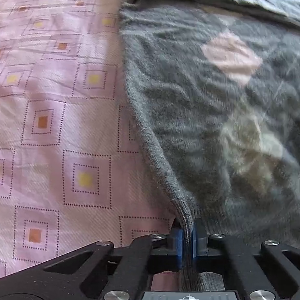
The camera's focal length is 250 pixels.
Operator: What's the camera's distance to the pink bedsheet at (x=27, y=96)?
A. 10 centimeters
B. 19 centimeters
C. 37 centimeters
Robot: B
Operator: what depth is the grey knit sweater at (x=257, y=106) at
A. 37 centimeters
B. 68 centimeters
C. 20 centimeters
D. 125 centimeters
Robot: C
Operator: What distance is the spot at (x=57, y=72) from the camera at?
A. 36 centimeters
B. 64 centimeters
C. 20 centimeters
Robot: C
